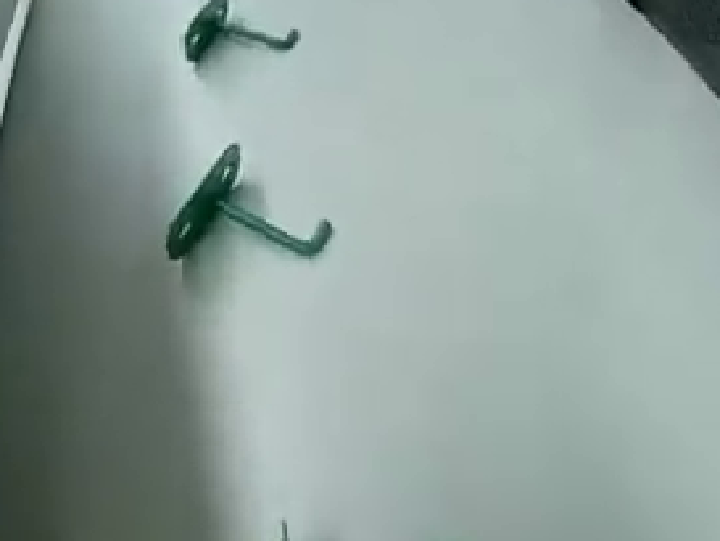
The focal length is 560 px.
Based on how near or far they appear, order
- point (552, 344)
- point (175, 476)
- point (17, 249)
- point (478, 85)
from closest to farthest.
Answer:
point (175, 476)
point (552, 344)
point (17, 249)
point (478, 85)

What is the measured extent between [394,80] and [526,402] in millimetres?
143

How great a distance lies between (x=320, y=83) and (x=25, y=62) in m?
0.17

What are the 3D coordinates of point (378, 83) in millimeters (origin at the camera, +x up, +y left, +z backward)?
(79, -10, -228)

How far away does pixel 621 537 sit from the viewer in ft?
0.44

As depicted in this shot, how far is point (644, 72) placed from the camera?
24.2 centimetres

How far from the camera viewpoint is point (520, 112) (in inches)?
8.64

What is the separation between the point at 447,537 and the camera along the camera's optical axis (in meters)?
0.13

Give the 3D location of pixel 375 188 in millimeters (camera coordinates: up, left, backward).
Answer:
(29, -6, -196)

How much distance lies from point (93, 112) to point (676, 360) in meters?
0.25

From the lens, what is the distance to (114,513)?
0.14m

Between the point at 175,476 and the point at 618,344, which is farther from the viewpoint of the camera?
the point at 618,344

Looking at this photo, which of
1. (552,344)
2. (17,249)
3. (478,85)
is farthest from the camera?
(478,85)

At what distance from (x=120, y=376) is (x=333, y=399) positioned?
6.7 centimetres

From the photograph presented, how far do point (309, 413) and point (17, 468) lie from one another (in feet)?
0.31

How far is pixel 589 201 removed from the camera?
195mm

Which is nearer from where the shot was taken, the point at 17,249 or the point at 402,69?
the point at 17,249

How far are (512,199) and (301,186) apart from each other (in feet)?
0.25

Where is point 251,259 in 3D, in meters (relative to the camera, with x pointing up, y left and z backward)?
(0.004, 0.035, -0.181)

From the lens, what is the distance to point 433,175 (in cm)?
19.9

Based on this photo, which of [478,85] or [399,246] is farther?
[478,85]

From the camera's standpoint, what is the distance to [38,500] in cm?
13.6

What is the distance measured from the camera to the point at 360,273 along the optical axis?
0.582 feet
